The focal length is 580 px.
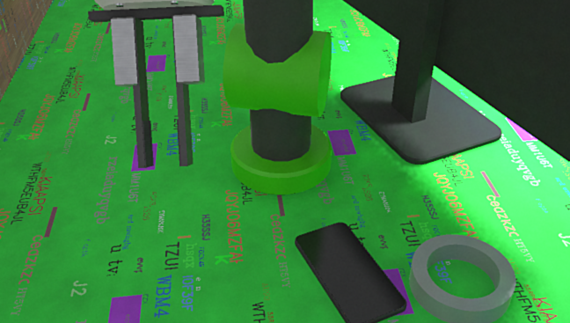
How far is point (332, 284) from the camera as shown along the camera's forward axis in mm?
614

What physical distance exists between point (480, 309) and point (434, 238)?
0.101m

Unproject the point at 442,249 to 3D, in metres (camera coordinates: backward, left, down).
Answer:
(-0.639, -0.175, 0.098)

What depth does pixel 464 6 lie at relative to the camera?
72.3cm

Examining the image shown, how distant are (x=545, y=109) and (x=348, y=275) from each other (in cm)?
28.9

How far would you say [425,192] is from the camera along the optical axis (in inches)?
29.34

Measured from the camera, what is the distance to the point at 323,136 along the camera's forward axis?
30.94 inches

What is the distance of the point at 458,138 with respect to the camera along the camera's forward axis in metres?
0.823

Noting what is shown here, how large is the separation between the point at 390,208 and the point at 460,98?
0.287 metres

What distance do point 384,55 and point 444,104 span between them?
19.6cm

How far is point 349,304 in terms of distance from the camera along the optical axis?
593 millimetres

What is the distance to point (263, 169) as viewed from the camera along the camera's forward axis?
28.75 inches

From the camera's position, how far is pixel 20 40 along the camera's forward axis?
1.248m

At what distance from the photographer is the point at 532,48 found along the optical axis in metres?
0.637

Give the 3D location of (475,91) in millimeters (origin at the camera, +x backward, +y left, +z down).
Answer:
(-745, -247, -90)

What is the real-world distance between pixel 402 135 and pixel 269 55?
27.1cm

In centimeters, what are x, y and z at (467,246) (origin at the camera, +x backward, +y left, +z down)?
(-63.6, -20.2, 9.4)
